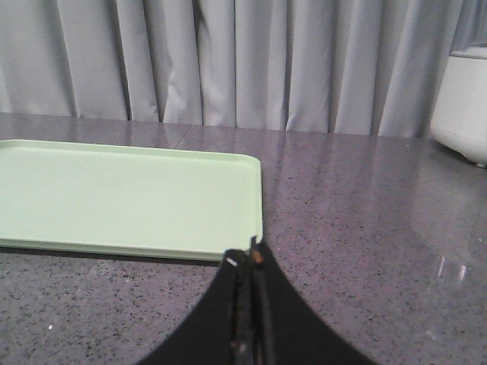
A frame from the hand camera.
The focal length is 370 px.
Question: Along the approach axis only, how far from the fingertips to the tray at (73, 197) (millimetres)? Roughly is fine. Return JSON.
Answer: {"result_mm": 262}

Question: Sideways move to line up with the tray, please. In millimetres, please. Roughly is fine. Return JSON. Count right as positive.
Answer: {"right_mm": -181}

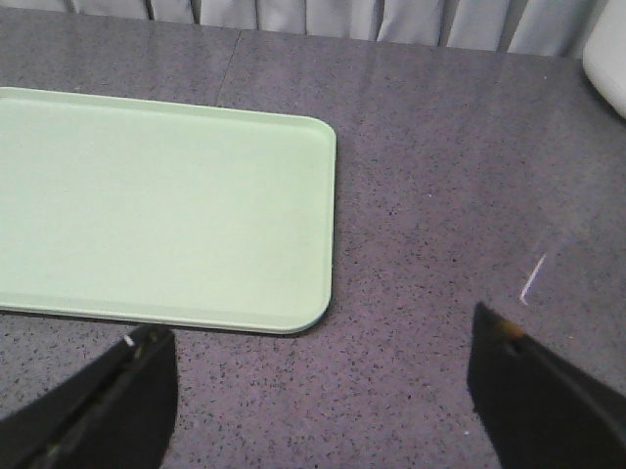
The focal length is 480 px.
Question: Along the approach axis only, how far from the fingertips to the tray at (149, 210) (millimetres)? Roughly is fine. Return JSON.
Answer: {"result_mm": 283}

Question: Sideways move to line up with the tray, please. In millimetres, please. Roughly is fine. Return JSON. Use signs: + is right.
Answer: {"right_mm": -140}

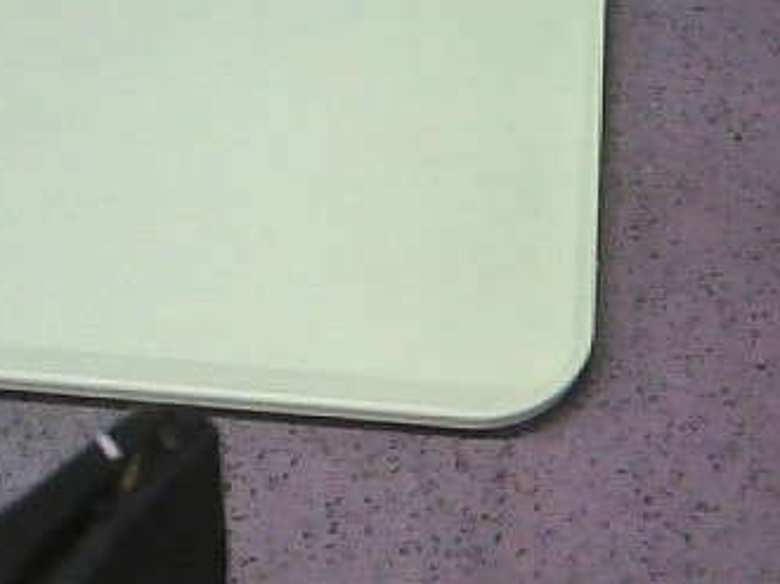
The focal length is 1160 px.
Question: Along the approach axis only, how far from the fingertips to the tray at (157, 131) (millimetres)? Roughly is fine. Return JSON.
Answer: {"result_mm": 283}

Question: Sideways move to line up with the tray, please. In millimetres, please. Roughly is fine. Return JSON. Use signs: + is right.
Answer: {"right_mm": -140}

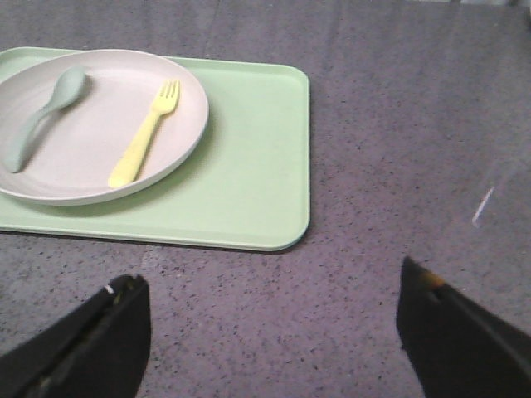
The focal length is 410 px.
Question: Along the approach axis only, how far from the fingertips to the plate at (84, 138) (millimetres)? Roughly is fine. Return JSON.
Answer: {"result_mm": 301}

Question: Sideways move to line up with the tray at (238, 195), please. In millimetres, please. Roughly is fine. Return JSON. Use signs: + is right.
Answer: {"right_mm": -27}

